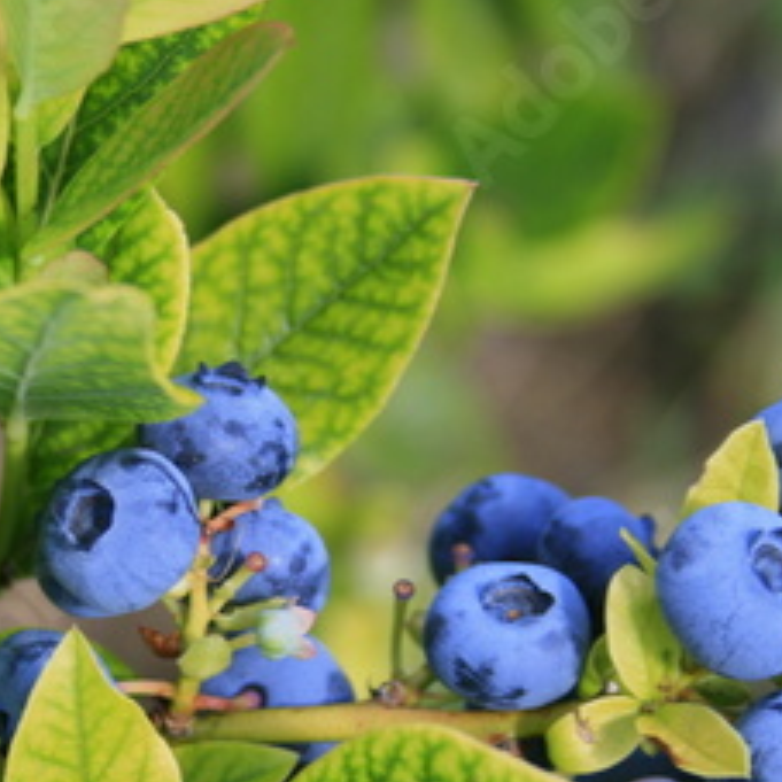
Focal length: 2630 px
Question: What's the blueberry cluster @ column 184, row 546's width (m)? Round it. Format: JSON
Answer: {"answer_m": 0.03}

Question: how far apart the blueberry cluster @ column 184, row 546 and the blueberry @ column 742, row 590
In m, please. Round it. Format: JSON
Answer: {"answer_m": 0.05}

